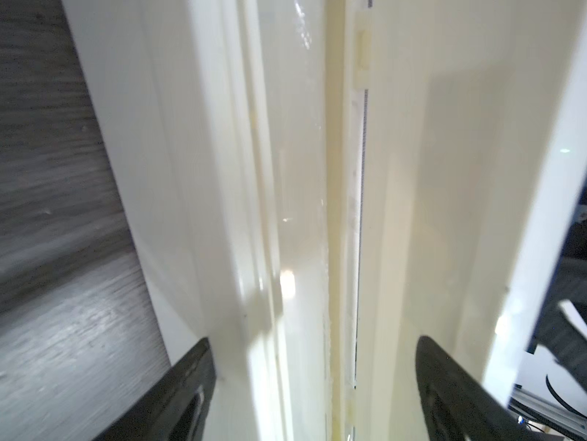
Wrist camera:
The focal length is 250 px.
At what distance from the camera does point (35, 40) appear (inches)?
Approximately 3 inches.
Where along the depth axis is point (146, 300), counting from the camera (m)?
Approximately 0.13 metres.
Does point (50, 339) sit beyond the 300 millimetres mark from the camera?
No.
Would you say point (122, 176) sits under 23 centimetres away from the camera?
Yes.
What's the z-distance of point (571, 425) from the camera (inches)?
Approximately 19 inches.
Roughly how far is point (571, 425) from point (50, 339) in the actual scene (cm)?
Approximately 86 centimetres.
